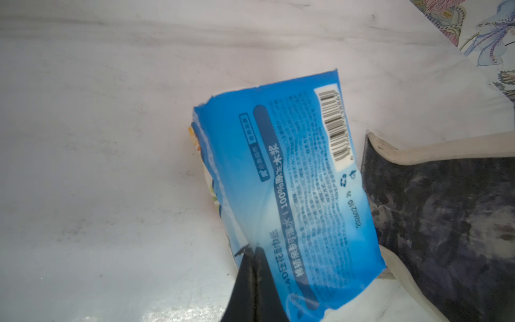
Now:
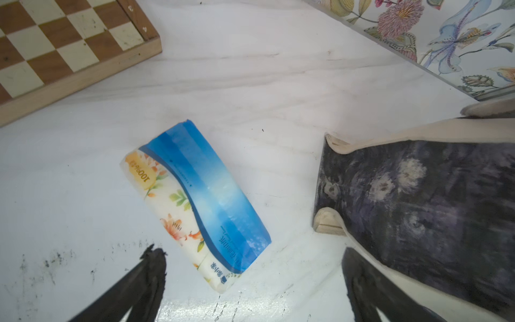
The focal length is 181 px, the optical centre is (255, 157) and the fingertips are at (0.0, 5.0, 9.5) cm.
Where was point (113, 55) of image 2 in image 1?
out of view
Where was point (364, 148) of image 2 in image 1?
[444, 160]
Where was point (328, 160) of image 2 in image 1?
[370, 170]
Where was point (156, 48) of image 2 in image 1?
out of view
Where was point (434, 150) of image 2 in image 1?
out of view
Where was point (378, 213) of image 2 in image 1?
[503, 283]
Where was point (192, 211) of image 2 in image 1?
out of view
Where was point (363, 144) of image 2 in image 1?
[434, 153]
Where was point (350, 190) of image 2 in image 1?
[422, 224]
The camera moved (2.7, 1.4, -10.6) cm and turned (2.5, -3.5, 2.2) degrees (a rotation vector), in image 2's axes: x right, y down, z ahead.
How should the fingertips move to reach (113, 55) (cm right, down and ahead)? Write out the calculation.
In image 1: out of view, so can't triangulate
Depth ≈ 19.5 cm
Right of the camera ≈ -15.3 cm
Down from the camera ≈ -10.3 cm
From the fingertips = (right, down, depth) − fingertips = (-15.3, -10.3, 19.5) − (0.0, 5.0, 9.5) = (-15.3, -15.3, 10.0) cm
Is that point where the fingertips would close? no
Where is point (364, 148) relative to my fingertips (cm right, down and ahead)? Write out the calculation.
In image 1: (444, 160)
Lens distortion: small
With the camera's turn undone = (444, 160) rotated by (-2.5, 3.5, -2.2) degrees = (469, 160)
Parallax in x = 469 − 364 = 105 px
Pixels from centre = 469 − 255 = 214 px
Depth = (focal length × move right − pixels from centre × move ahead) / parallax = (181 × 2.7 − 214 × (-10.6)) / 105 = (488.7 − (-2268.4)) / 105 = 2757.1 / 105 = 26.3 cm
Right of the camera ≈ 15.9 cm
Down from the camera ≈ -1.1 cm
From the fingertips = (right, down, depth) − fingertips = (15.9, -1.1, 26.3) − (0.0, 5.0, 9.5) = (15.9, -6.1, 16.8) cm
Is that point where the fingertips would close? no
